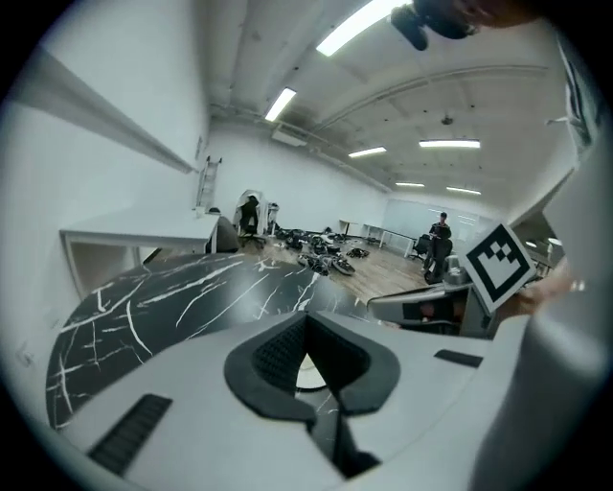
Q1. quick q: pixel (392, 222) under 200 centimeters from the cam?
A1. No.

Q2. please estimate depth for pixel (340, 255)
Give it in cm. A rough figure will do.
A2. It's 334 centimeters away.

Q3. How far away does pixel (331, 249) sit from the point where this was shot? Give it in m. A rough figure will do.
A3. Somewhere near 3.46 meters.

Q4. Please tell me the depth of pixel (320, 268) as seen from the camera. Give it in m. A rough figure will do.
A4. 2.29 meters, roughly.

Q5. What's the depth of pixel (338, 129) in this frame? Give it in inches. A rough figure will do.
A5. It's roughly 143 inches from the lens.

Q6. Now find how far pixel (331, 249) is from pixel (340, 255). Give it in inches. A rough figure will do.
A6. 10 inches

